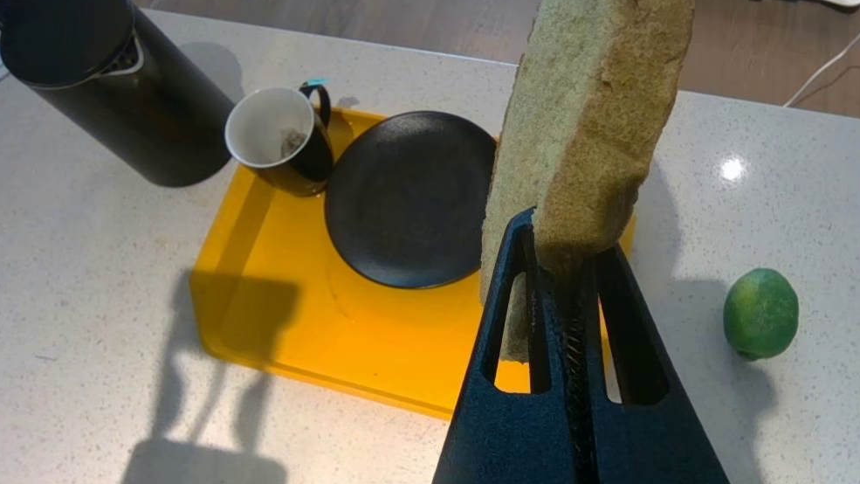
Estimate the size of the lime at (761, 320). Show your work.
Physical span ≈ 8.3 cm
Edge pixels: (761, 267), (761, 359)
Span in the image = 359 - 267 = 92 px
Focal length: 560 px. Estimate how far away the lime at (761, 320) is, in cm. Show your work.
Depth = focal length · physical span / span in the image = 560 · 8.3 / 92 = 50.5 cm
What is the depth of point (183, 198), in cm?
64.4
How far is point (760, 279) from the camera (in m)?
0.510
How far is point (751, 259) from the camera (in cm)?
57.0
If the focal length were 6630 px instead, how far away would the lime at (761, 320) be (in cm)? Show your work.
Depth = focal length · physical span / span in the image = 6630 · 8.3 / 92 = 598.1 cm
